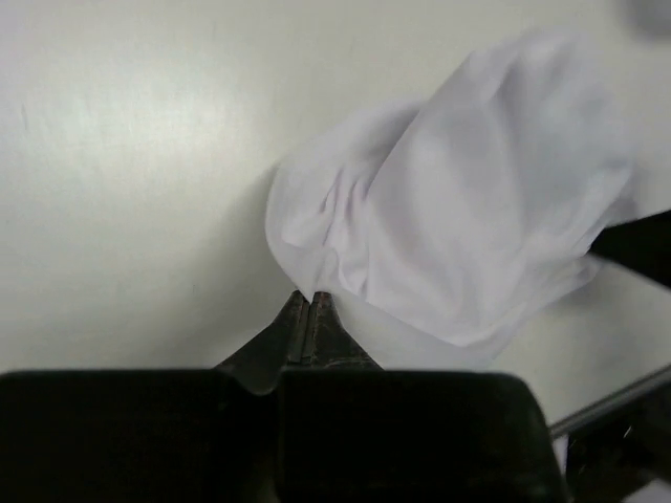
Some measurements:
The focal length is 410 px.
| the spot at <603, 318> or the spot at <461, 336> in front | the spot at <461, 336> |
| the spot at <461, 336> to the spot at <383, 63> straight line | 20.1 cm |
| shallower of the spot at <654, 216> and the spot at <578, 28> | the spot at <654, 216> |
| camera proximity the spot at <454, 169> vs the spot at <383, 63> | the spot at <454, 169> |
